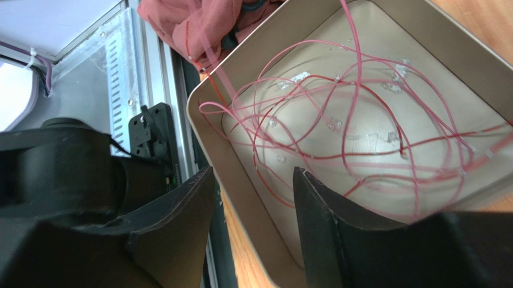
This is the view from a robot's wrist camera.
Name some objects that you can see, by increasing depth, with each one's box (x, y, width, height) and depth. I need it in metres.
- beige storage box: [187, 0, 326, 288], 0.170 m
- pink cloth: [137, 0, 146, 71], 0.231 m
- pink string: [199, 0, 290, 220], 0.256 m

